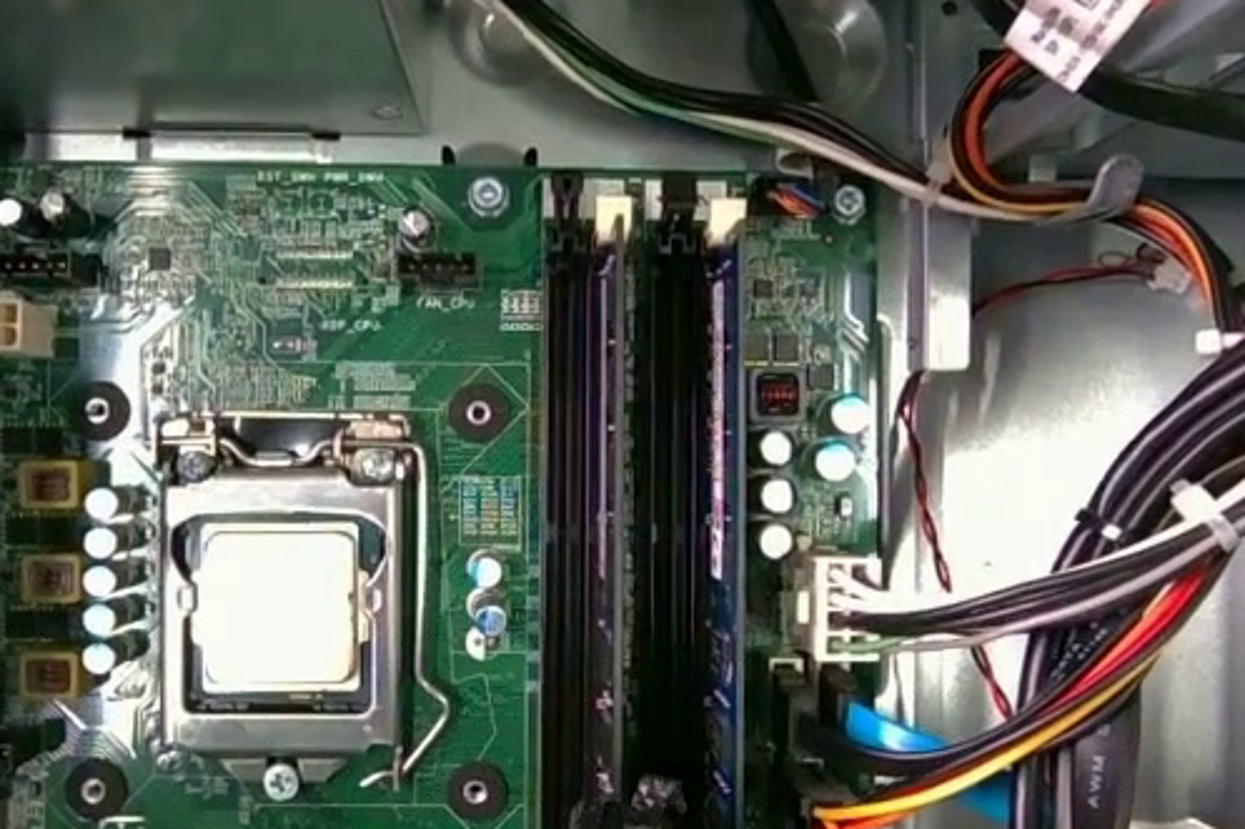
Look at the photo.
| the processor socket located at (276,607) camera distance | 7.6 inches |
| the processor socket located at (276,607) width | 1.2 inches |
